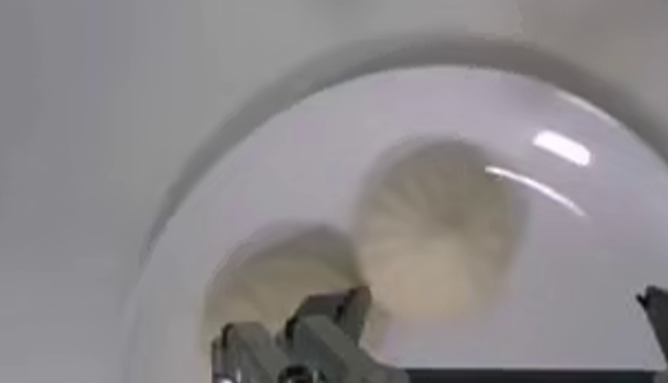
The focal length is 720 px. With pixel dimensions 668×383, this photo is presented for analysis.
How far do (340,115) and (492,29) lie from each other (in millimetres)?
99

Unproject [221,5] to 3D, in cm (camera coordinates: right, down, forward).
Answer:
(-5.7, -9.7, 38.6)

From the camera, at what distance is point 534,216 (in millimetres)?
369

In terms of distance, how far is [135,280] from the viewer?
381 millimetres

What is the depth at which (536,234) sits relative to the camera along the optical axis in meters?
0.370

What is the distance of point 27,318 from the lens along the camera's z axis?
0.381m

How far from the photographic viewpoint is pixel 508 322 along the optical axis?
371 mm

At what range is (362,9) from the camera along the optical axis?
385 millimetres

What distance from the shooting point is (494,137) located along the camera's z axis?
36.3 cm

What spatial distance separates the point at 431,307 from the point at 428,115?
98 mm

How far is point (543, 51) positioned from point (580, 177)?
0.073m

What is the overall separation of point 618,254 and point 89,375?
0.268 meters

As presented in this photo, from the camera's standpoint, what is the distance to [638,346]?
0.366m

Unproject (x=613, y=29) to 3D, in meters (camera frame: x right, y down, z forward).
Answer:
(0.157, -0.091, 0.380)

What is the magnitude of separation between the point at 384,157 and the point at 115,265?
0.140 m

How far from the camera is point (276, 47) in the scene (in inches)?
15.16

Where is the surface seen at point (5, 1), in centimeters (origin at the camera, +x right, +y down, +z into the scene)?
(-16.0, -9.6, 38.8)

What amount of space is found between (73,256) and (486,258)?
20.2 cm
